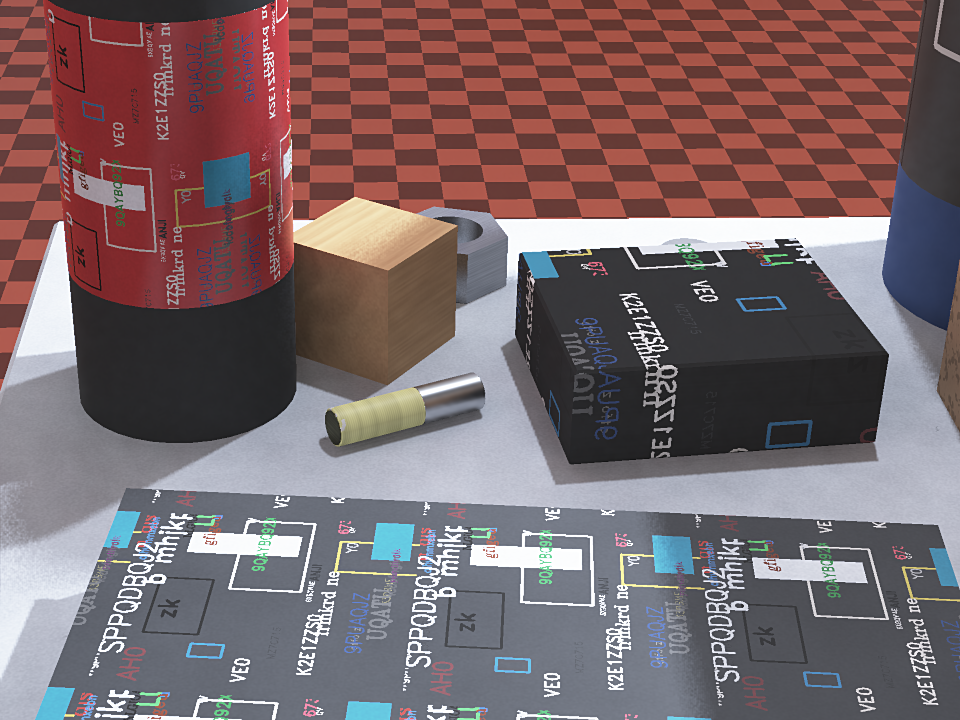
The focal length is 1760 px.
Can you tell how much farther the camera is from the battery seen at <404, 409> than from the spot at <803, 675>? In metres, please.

Roughly 0.118 meters farther from the camera.

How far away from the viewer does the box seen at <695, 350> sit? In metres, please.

Maybe 0.461 meters.

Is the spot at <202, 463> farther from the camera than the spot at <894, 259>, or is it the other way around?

It's the spot at <894, 259>.

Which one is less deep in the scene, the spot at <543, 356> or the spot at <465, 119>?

The spot at <543, 356> is closer.

